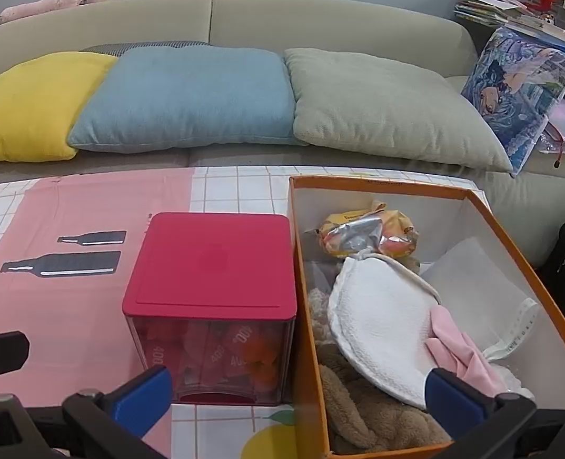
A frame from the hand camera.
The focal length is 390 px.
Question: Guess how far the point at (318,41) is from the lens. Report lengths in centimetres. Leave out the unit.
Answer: 122.1

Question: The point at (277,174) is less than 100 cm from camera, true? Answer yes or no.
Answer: yes

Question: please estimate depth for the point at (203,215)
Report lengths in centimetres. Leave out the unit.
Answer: 33.1

